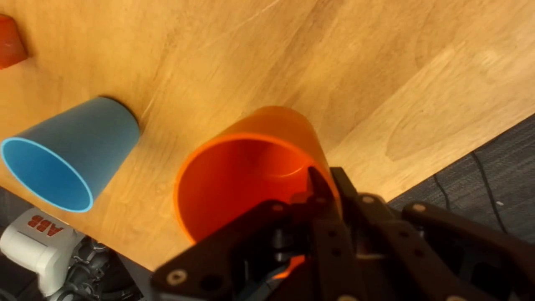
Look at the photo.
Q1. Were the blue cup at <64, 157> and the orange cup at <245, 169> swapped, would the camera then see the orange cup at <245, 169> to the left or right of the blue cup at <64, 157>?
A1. Left.

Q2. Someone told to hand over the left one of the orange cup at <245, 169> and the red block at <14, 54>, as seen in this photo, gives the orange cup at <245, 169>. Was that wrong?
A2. Yes.

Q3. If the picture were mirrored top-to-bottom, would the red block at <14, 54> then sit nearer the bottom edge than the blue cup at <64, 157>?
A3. Yes.

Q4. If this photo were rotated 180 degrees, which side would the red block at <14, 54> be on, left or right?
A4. Right.

